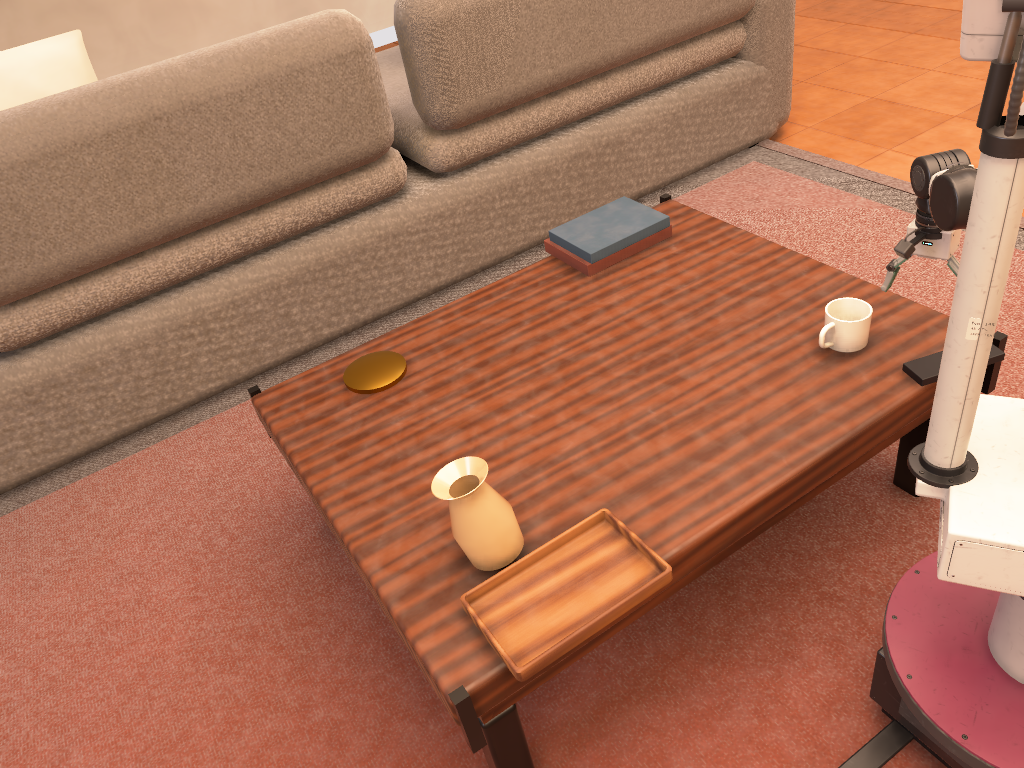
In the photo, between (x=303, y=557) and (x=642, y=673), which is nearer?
(x=642, y=673)

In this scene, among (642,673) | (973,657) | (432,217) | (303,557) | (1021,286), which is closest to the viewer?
(973,657)

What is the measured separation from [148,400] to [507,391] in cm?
140.5

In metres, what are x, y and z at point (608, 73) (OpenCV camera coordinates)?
(0.360, -1.160, 3.056)

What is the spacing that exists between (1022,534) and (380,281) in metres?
2.190

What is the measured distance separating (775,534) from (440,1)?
185.8 centimetres

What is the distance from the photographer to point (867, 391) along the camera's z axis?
1587mm

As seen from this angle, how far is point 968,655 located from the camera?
1344 millimetres

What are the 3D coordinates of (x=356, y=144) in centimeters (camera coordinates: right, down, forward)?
(-49.1, -75.6, 258.1)

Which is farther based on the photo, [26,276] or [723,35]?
[723,35]

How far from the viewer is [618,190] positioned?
3.244m

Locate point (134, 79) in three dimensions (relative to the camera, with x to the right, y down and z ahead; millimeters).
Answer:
(-1026, -827, 2223)

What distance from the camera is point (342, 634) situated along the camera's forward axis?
1.867 metres

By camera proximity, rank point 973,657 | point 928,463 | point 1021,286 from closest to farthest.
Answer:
point 928,463 → point 973,657 → point 1021,286

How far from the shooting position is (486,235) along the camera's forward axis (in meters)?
3.002

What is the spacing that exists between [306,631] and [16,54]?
213.6 cm

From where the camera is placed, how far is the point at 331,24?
2.416 meters

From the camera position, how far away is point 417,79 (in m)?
2.666

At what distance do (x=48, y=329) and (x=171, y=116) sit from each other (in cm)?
72.7

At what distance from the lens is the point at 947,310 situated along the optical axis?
2431 millimetres

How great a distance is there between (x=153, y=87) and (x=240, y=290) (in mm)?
641

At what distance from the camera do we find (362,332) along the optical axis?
9.486ft

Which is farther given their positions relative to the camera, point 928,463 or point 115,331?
point 115,331
